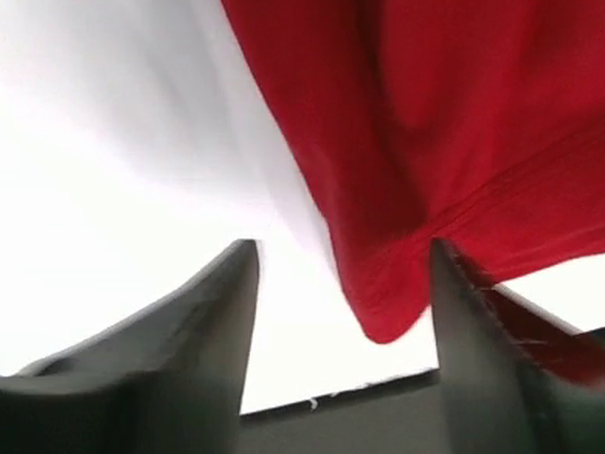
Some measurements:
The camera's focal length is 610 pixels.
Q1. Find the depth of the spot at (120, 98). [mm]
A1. 152 millimeters

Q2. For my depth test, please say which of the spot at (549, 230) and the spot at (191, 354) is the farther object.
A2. The spot at (549, 230)

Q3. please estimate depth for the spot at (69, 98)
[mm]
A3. 153 millimeters

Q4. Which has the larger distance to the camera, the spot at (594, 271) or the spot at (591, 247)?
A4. The spot at (594, 271)

